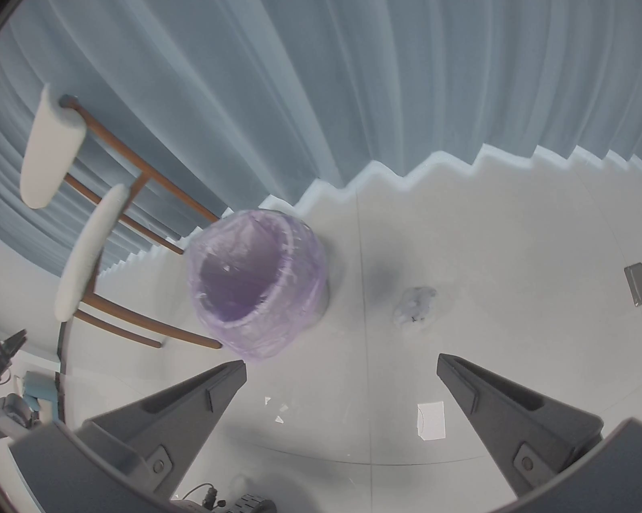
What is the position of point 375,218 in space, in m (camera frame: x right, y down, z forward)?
(0.152, -0.108, 0.566)

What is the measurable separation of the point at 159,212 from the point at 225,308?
66.9cm

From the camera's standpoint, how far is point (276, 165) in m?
0.56

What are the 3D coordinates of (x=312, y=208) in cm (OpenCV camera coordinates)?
(-2.7, -15.5, 67.3)

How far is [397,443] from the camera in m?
0.30

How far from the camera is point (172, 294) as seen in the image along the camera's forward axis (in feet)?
2.67

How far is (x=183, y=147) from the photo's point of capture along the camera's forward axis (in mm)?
495

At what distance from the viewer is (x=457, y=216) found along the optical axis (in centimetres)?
45.0

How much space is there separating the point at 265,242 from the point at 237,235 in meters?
0.06

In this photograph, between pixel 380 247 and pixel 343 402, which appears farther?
pixel 380 247

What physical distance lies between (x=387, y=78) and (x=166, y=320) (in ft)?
3.67

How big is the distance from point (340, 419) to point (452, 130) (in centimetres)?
77.1

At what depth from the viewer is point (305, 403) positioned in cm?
42.0

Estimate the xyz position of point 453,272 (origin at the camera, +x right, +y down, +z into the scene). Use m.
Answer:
(0.287, 0.035, 0.402)

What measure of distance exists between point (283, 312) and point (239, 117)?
440 mm

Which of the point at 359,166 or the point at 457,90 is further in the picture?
the point at 359,166

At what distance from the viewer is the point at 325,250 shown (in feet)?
1.93

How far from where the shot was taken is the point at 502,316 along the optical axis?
0.32 m

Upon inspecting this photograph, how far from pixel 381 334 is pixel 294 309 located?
21.4 cm

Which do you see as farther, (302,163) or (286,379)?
(302,163)

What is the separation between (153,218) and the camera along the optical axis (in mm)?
753
